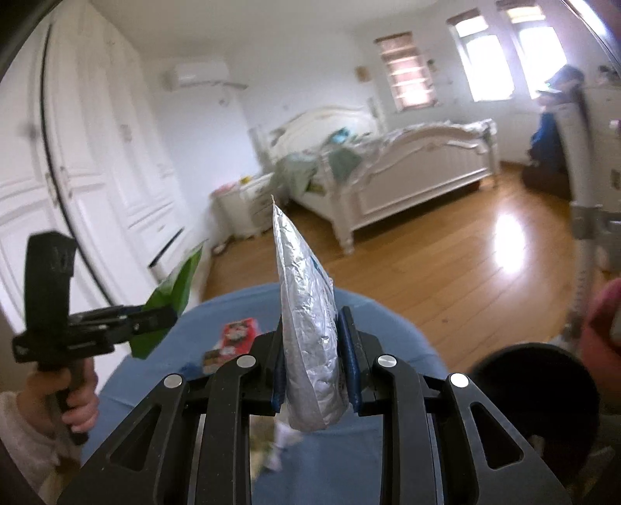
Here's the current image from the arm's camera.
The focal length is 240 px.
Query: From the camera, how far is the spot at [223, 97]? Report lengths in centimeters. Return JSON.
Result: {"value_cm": 248.9}
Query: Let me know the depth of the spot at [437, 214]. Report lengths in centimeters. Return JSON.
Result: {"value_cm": 173.0}
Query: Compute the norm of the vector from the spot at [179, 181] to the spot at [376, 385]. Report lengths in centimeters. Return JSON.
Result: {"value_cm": 257.8}
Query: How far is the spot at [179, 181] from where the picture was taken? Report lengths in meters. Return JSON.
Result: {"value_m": 2.078}
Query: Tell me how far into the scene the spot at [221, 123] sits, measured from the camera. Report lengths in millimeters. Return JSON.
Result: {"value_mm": 2561}
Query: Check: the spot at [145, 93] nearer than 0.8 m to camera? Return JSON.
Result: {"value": false}
